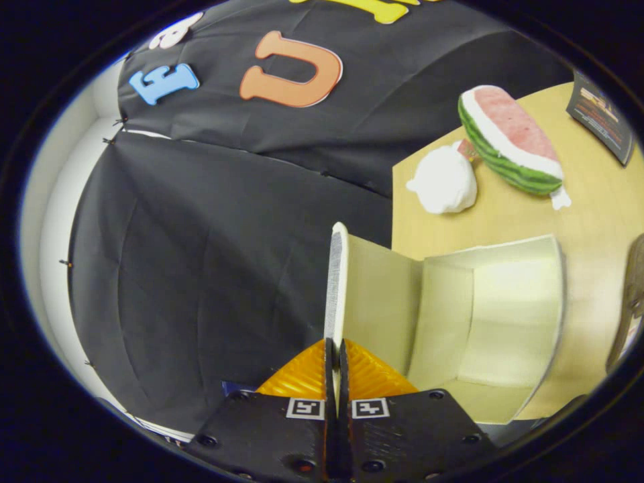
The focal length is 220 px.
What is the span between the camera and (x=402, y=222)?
0.629 meters

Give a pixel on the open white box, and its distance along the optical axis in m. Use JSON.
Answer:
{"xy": [497, 315], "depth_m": 0.256}

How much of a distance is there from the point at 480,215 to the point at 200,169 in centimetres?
102.3

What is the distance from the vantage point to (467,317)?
0.298 m

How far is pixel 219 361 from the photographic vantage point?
2.441 feet

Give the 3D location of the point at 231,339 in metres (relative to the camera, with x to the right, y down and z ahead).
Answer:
(-0.403, 0.477, 0.787)

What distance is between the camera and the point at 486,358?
23.6 cm

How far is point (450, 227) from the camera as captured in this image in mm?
448

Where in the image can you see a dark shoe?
(635, 295)

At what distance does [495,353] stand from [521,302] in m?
0.111

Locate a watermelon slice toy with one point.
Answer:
(511, 137)

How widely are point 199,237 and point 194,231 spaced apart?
0.120 feet

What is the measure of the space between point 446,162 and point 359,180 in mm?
623

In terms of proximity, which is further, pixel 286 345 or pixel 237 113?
pixel 286 345

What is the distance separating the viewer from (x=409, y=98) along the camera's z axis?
462mm

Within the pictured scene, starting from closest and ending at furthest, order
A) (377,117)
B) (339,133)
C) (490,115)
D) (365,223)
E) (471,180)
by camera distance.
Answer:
(490,115)
(471,180)
(377,117)
(339,133)
(365,223)

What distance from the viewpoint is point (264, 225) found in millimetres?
888

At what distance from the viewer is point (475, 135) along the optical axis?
26.4 cm

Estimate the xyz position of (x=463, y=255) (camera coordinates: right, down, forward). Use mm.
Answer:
(197, 23, 254)

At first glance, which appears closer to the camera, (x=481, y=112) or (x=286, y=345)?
(x=481, y=112)

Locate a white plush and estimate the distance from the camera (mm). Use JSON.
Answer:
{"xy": [444, 181], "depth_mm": 369}

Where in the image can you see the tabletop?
(585,215)
